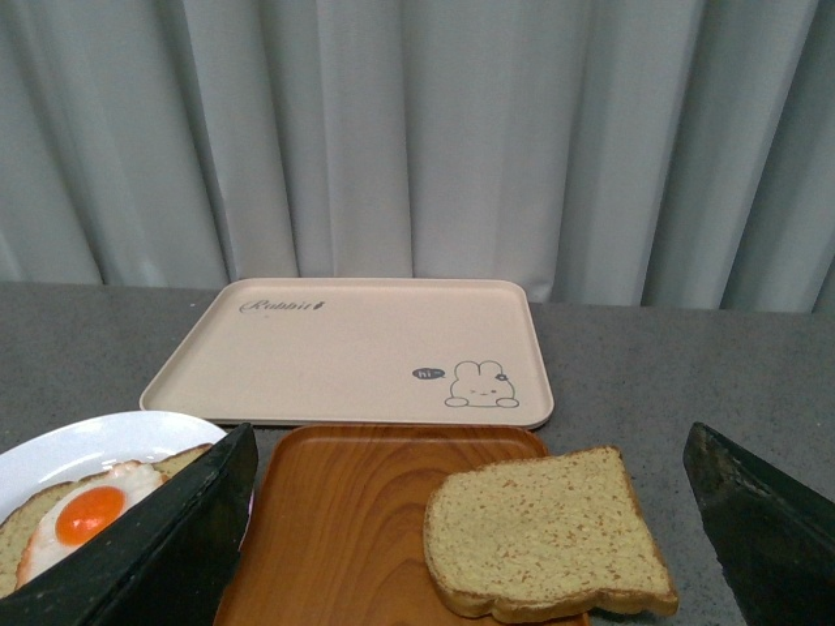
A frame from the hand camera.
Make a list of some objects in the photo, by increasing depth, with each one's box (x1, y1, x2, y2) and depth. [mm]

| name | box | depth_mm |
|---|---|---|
| fried egg | [17, 460, 164, 588] | 318 |
| bread slice | [424, 446, 678, 623] | 326 |
| brown wooden tray | [215, 424, 548, 626] | 361 |
| white plate | [0, 411, 226, 522] | 409 |
| gray curtain | [0, 0, 835, 312] | 544 |
| beige rabbit tray | [140, 279, 553, 428] | 554 |

